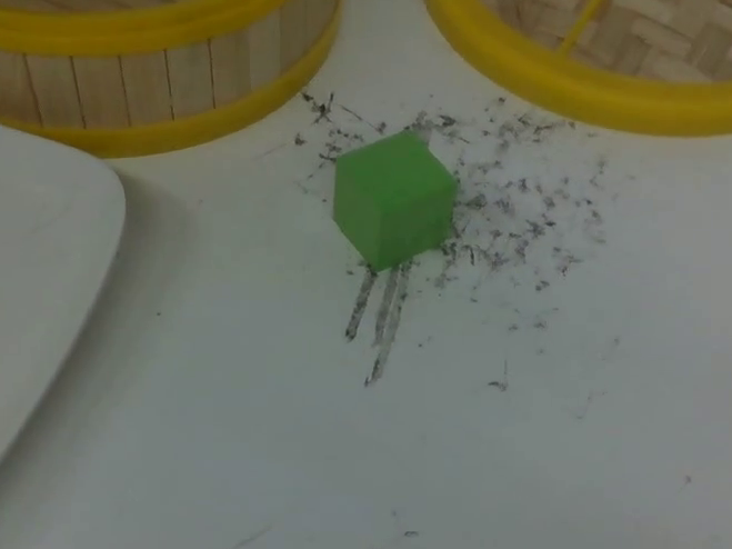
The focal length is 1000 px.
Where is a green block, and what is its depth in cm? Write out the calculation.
Pixel: (395, 188)
Endpoints: (337, 223), (449, 174)
Size in pixels = sqrt((449 - 337)**2 + (223 - 174)**2) = 122 px
Physical size ~ 5.0 cm
Depth = focal length * physical size / size in pixels = 1000 * 5.0 / 122 = 41.0 cm
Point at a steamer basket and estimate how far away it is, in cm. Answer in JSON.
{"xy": [124, 58], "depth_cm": 39.1}
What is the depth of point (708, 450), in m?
0.36
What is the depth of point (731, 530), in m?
0.35
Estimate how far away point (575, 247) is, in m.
0.42
